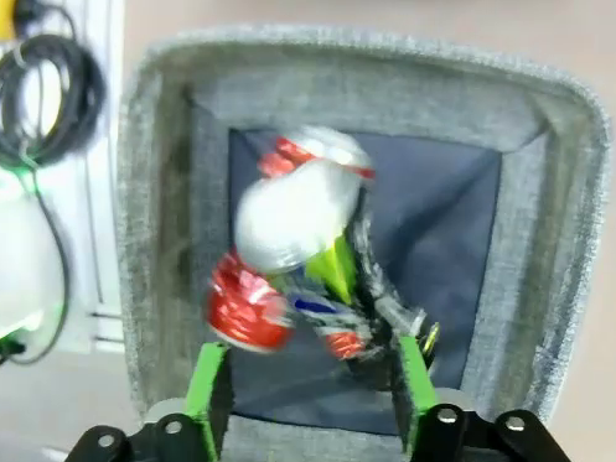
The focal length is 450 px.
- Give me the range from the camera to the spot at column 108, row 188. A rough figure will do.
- roughly 434mm
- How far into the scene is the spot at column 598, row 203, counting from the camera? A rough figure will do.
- roughly 173mm
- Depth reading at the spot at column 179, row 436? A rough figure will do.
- roughly 96mm
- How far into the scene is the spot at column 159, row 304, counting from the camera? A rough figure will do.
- roughly 233mm
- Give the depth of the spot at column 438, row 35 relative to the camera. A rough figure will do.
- roughly 242mm
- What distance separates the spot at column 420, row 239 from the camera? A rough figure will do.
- roughly 264mm
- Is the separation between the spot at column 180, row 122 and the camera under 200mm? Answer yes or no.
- no
